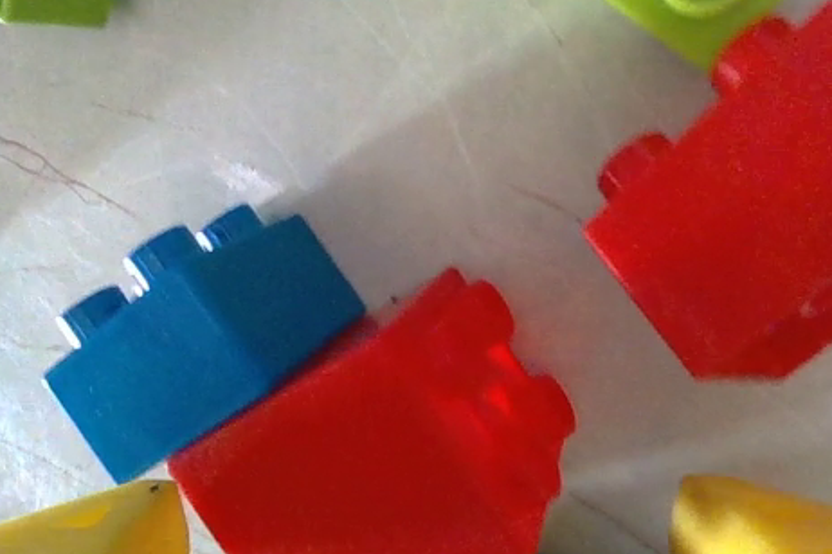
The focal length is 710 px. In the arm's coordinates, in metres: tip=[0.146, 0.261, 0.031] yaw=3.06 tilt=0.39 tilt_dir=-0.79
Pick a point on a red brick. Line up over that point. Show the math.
Red brick: at (368, 481)
Going straight down, the gripper lands at: (426, 515)
Error right in the picture ≈ -0.005 m
Error up in the picture ≈ 0.008 m
Picture right, in the arm's axes = (cos(yaw), sin(yaw)) = (cos(3.06), sin(3.06)) = (-0.997, 0.082)
Picture up, in the arm's axes = (-sin(yaw), cos(yaw)) = (-0.082, -0.997)
Move = error right × picture right + error up × picture up = -0.005 × (-0.997, 0.082) + 0.008 × (-0.082, -0.997) = (0.004, -0.008) m
Goal = tip + move = (0.146, 0.261) + (0.004, -0.008) = (0.150, 0.253) m
Distance to move = √(0.004² + (-0.008)²) = 0.009 m
Already lined up (within 0.02 m)? 0.009 < 0.02, so yes
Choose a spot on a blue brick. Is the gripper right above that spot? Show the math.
Blue brick: at (198, 335)
Going straight down, the gripper lands at: (426, 515)
Error right in the picture ≈ -0.028 m
Error up in the picture ≈ 0.024 m
Picture right, in the arm's axes = (cos(yaw), sin(yaw)) = (cos(3.06), sin(3.06)) = (-0.997, 0.082)
Picture up, in the arm's axes = (-sin(yaw), cos(yaw)) = (-0.082, -0.997)
Move = error right × picture right + error up × picture up = -0.028 × (-0.997, 0.082) + 0.024 × (-0.082, -0.997) = (0.026, -0.026) m
Goal = tip + move = (0.146, 0.261) + (0.026, -0.026) = (0.172, 0.235) m
Distance to move = √(0.026² + (-0.026)²) = 0.037 m
Lined up (within 0.02 m)? 0.037 ≥ 0.02, so no
